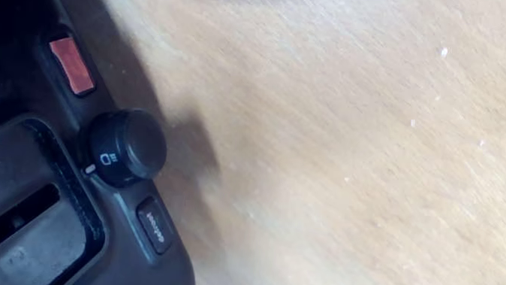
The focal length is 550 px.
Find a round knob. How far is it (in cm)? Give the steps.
Pixel: (128, 143)
Endpoints: (91, 157), (164, 135)
Span in pixels = sqrt((164 - 91)^2 + (157 - 135)^2) = 76 px
True span: about 3.7 cm
Depth = focal length * true span / span in pixels = 550 * 3.7 / 76 = 26.8 cm
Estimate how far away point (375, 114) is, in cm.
27.4
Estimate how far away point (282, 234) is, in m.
0.334
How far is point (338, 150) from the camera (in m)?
0.291
